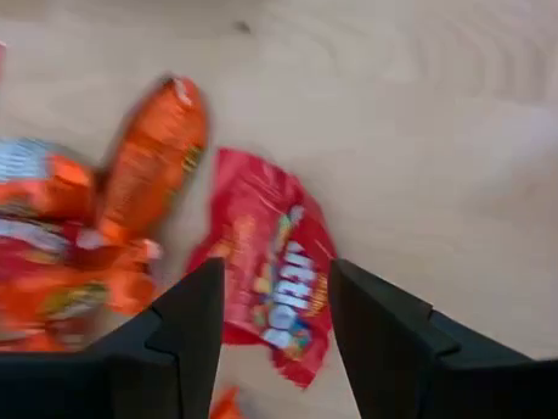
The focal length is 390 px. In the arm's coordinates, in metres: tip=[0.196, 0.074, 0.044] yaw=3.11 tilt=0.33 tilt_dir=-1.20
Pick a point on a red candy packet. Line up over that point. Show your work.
Red candy packet: pixel (268, 235)
Where the gripper would land: (284, 243)
Offset right in the picture ≈ -0.006 m
Offset up in the picture ≈ 0.004 m
Picture right, in the arm's axes = (cos(yaw), sin(yaw)) = (cos(3.11), sin(3.11)) = (-1.000, 0.032)
Picture up, in the arm's axes = (-sin(yaw), cos(yaw)) = (-0.032, -1.000)
Move = offset right · picture right + offset up · picture up = -0.006 · (-1.000, 0.032) + 0.004 · (-0.032, -1.000) = (0.006, -0.004) m
New position = tip + move = (0.196, 0.074) + (0.006, -0.004) = (0.202, 0.070) m
Length of the move = √(0.006² + (-0.004)²) = 0.007 m
Lined up before moving (within 0.02 m)? 0.007 < 0.02, so yes
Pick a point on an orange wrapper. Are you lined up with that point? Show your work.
Orange wrapper: pixel (164, 138)
Where the gripper would land: (284, 243)
Offset right in the picture ≈ -0.047 m
Offset up in the picture ≈ 0.042 m
Picture right, in the arm's axes = (cos(yaw), sin(yaw)) = (cos(3.11), sin(3.11)) = (-1.000, 0.032)
Picture up, in the arm's axes = (-sin(yaw), cos(yaw)) = (-0.032, -1.000)
Move = offset right · picture right + offset up · picture up = -0.047 · (-1.000, 0.032) + 0.042 · (-0.032, -1.000) = (0.046, -0.044) m
New position = tip + move = (0.196, 0.074) + (0.046, -0.044) = (0.242, 0.030) m
Length of the move = √(0.046² + (-0.044)²) = 0.064 m
Lined up (within 0.02 m)? 0.064 ≥ 0.02, so no
